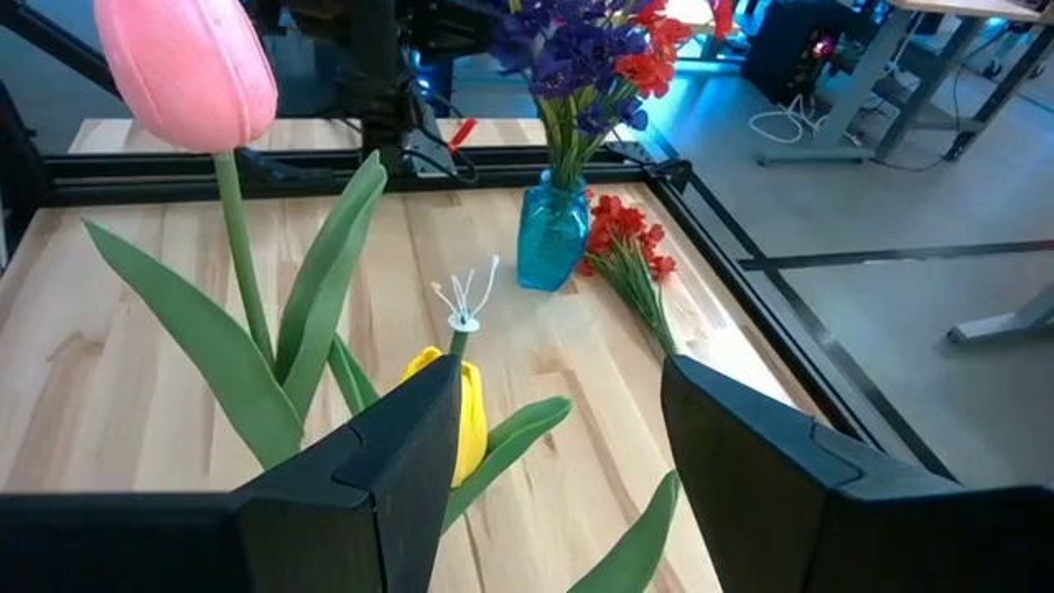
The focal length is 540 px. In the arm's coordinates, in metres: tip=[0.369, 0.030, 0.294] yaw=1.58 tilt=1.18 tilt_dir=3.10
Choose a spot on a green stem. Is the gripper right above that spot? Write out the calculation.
Green stem: at (221, 158)
Going straight down, the gripper lands: below the picture
Error right in the picture ≈ -0.086 m
Error up in the picture ≈ 0.047 m
Picture right, in the arm's axes = (cos(yaw), sin(yaw)) = (cos(1.58), sin(1.58)) = (-0.009, 1.000)
Picture up, in the arm's axes = (-sin(yaw), cos(yaw)) = (-1.000, -0.009)
Move = error right × picture right + error up × picture up = -0.086 × (-0.009, 1.000) + 0.047 × (-1.000, -0.009) = (-0.046, -0.086) m
Goal = tip + move = (0.369, 0.030) + (-0.046, -0.086) = (0.323, -0.056) m
Length of the move = √((-0.046)² + (-0.086)²) = 0.098 m
Lined up (within 0.02 m)? 0.098 ≥ 0.02, so no
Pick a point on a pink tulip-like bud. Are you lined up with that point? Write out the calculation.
Pink tulip-like bud: at (181, 46)
Going straight down, the gripper lands: below the picture
Error right in the picture ≈ -0.083 m
Error up in the picture ≈ 0.039 m
Picture right, in the arm's axes = (cos(yaw), sin(yaw)) = (cos(1.58), sin(1.58)) = (-0.009, 1.000)
Picture up, in the arm's axes = (-sin(yaw), cos(yaw)) = (-1.000, -0.009)
Move = error right × picture right + error up × picture up = -0.083 × (-0.009, 1.000) + 0.039 × (-1.000, -0.009) = (-0.038, -0.083) m
Goal = tip + move = (0.369, 0.030) + (-0.038, -0.083) = (0.331, -0.053) m
Length of the move = √((-0.038)² + (-0.083)²) = 0.091 m
Lined up (within 0.02 m)? 0.091 ≥ 0.02, so no
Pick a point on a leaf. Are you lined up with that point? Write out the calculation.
Leaf: at (209, 336)
Going straight down, the gripper lands: below the picture
Error right in the picture ≈ -0.087 m
Error up in the picture ≈ 0.022 m
Picture right, in the arm's axes = (cos(yaw), sin(yaw)) = (cos(1.58), sin(1.58)) = (-0.009, 1.000)
Picture up, in the arm's axes = (-sin(yaw), cos(yaw)) = (-1.000, -0.009)
Move = error right × picture right + error up × picture up = -0.087 × (-0.009, 1.000) + 0.022 × (-1.000, -0.009) = (-0.021, -0.087) m
Goal = tip + move = (0.369, 0.030) + (-0.021, -0.087) = (0.348, -0.057) m
Length of the move = √((-0.021)² + (-0.087)²) = 0.089 m
Lined up (within 0.02 m)? 0.089 ≥ 0.02, so no
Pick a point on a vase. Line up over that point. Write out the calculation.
Vase: at (554, 214)
Going straight down, the gripper lands: below the picture
Error right in the picture ≈ 0.044 m
Error up in the picture ≈ 0.356 m
Picture right, in the arm's axes = (cos(yaw), sin(yaw)) = (cos(1.58), sin(1.58)) = (-0.009, 1.000)
Picture up, in the arm's axes = (-sin(yaw), cos(yaw)) = (-1.000, -0.009)
Move = error right × picture right + error up × picture up = 0.044 × (-0.009, 1.000) + 0.356 × (-1.000, -0.009) = (-0.356, 0.041) m
Goal = tip + move = (0.369, 0.030) + (-0.356, 0.041) = (0.013, 0.071) m
Length of the move = √((-0.356)² + 0.041²) = 0.358 m
Lined up before the move (within 0.02 m)? 0.358 ≥ 0.02, so no
